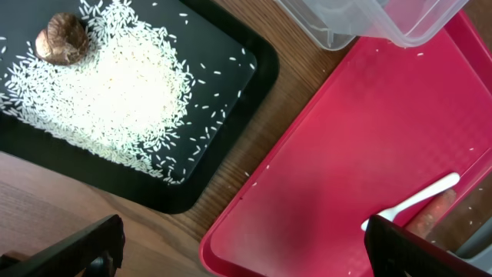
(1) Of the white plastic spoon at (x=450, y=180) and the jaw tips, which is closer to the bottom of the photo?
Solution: The jaw tips.
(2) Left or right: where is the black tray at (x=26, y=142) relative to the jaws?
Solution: Left.
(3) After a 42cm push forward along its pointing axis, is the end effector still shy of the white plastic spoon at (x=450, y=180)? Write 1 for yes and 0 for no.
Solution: 0
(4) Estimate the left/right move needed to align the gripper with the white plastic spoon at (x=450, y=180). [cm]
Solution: 29.4cm right.
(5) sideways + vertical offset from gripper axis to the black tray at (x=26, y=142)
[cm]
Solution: 19.5cm left and 2.7cm down.
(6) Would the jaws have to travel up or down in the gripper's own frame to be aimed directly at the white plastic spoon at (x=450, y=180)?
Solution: Down.
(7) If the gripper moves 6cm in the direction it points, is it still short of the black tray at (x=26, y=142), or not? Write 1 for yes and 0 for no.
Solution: 1
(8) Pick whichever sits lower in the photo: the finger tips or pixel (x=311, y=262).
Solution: Pixel (x=311, y=262).
